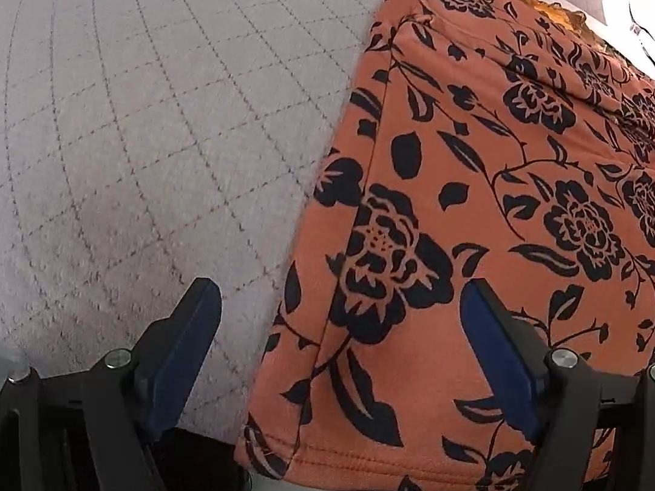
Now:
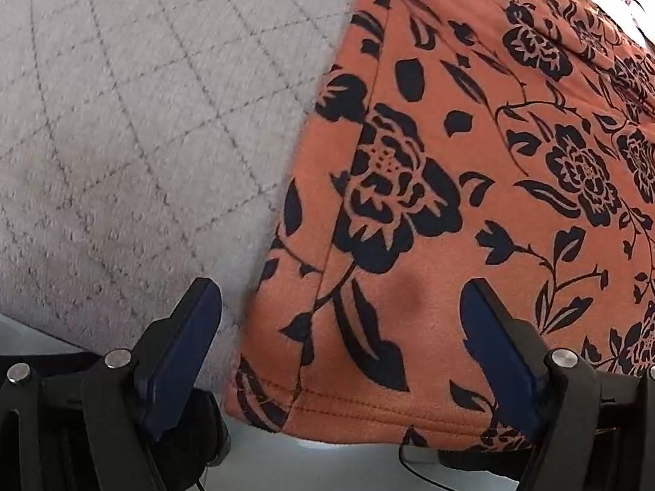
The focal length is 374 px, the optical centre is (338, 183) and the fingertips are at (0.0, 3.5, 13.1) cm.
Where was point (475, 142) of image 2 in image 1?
[470, 213]
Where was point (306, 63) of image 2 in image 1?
[307, 146]
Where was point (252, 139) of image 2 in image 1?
[257, 223]
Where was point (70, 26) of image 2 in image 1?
[89, 110]
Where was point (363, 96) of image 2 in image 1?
[359, 179]
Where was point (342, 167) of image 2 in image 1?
[337, 249]
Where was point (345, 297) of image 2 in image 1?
[340, 365]
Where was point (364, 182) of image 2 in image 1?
[359, 262]
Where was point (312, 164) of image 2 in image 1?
[310, 248]
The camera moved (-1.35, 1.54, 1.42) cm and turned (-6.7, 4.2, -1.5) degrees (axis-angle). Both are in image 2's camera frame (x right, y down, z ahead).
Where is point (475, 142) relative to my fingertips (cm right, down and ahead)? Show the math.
Match in image 1: (470, 213)
Lens distortion: small
Without the rotation = (470, 213) rotated by (6.7, -4.2, 1.5) degrees = (439, 172)
Disparity in x = 439 - 475 = -36 px
Pixels from centre = 439 - 338 = 101 px
Depth = (focal length * move right - pixels from centre * move ahead) / disparity = (374 * (-1.35) - 101 * 1.42) / (-36) = (-504.9 - 143.42) / (-36) = -648.32 / (-36) = 18.0 cm
Right of the camera ≈ 7.0 cm
Down from the camera ≈ -2.1 cm
From the fingertips = (right, down, depth) - fingertips = (7.0, -2.1, 18.0) - (0.0, 3.5, 13.1) = (7.0, -5.6, 4.9) cm
Is that point where the fingertips would close? no
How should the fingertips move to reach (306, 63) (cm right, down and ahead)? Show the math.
Match in image 1: (307, 146)
Lens distortion: too large to triangulate
Depth ≈ 17.1 cm
Right of the camera ≈ -1.5 cm
Down from the camera ≈ -5.7 cm
From the fingertips = (right, down, depth) - fingertips = (-1.5, -5.7, 17.1) - (0.0, 3.5, 13.1) = (-1.5, -9.2, 4.0) cm
Is that point where the fingertips would close? no
